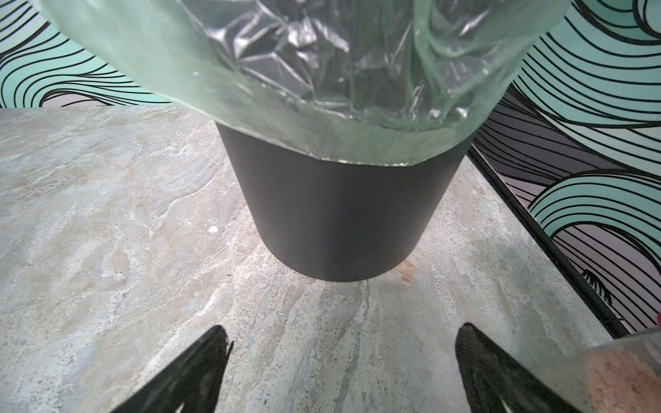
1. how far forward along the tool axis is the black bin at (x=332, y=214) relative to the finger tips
Approximately 5.7 centimetres
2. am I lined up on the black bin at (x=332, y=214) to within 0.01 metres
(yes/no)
No
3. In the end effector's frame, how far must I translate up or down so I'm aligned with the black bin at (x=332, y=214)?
2.2 centimetres up
